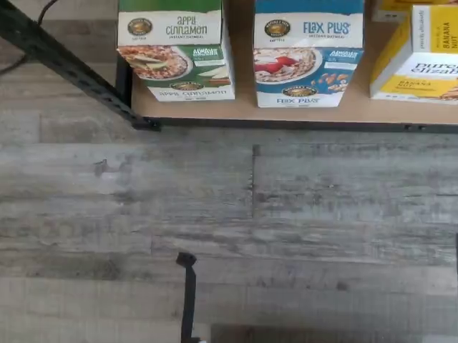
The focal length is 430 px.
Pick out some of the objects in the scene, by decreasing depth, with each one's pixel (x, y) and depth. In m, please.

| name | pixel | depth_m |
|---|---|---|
| yellow cereal box | [419, 62] | 0.508 |
| green oatmeal box | [180, 49] | 0.504 |
| blue oatmeal box | [307, 53] | 0.500 |

